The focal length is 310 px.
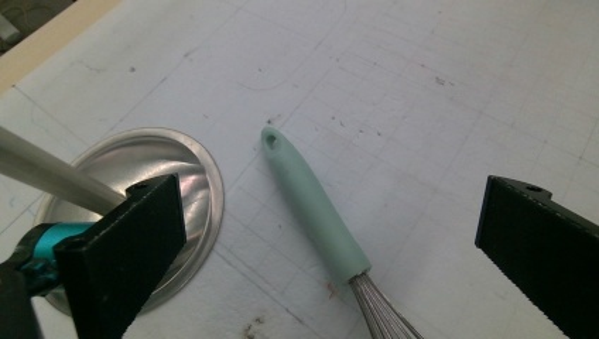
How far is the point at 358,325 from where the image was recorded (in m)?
0.177

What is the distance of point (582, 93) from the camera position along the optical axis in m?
0.235

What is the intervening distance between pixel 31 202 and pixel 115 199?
3.54 inches

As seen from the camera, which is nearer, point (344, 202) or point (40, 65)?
point (344, 202)

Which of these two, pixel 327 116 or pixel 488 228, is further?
pixel 327 116

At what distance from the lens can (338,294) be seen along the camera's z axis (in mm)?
186

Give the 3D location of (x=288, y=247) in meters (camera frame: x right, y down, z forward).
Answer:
(-0.006, 0.052, 0.202)

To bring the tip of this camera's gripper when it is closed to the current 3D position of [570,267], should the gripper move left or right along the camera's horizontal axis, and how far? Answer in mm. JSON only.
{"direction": "right", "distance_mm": 47}

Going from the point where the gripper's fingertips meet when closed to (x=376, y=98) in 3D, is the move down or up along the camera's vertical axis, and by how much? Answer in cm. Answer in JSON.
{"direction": "up", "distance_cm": 6.4}

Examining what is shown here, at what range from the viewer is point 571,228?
6.4 centimetres

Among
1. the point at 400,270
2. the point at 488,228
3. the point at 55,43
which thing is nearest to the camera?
the point at 488,228

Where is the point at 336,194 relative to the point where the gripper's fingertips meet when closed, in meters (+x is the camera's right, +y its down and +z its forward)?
(0.017, 0.011, 0.103)

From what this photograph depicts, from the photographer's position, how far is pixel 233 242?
0.207 meters

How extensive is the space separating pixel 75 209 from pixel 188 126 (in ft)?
0.345

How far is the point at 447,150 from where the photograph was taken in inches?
8.78

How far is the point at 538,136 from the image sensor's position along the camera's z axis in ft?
0.728

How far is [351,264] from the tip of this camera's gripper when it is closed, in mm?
78

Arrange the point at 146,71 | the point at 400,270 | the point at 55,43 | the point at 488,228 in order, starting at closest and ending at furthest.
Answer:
the point at 488,228
the point at 400,270
the point at 146,71
the point at 55,43

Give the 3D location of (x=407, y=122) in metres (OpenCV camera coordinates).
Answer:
(0.085, -0.036, 0.237)

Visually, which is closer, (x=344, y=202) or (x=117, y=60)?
(x=344, y=202)

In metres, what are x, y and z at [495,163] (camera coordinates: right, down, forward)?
(0.140, -0.004, 0.215)

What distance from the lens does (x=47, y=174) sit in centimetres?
15.6

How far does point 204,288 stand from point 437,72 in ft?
0.805

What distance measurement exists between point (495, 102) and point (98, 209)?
0.980 feet

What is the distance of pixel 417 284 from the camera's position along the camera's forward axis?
7.22 inches

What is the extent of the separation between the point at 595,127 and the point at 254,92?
260 mm

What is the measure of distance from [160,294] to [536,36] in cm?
36.3
